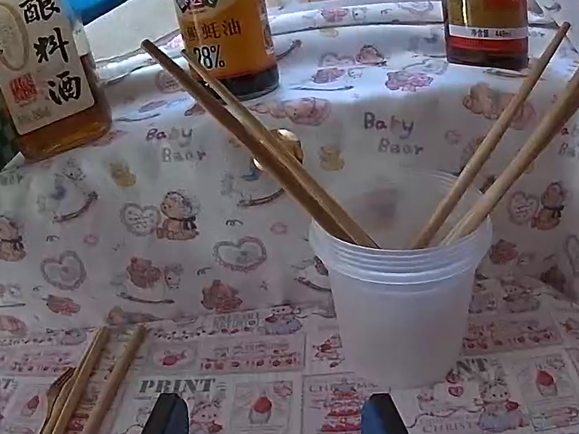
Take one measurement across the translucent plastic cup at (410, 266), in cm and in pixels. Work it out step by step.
True span ≈ 12.5 cm
Opposite edges: (384, 181), (444, 376)
Span in the image = √((444 - 384)² + (376 - 181)²) = 204 px
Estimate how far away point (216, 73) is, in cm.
27.2
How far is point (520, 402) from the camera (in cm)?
23.7
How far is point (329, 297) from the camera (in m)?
0.338
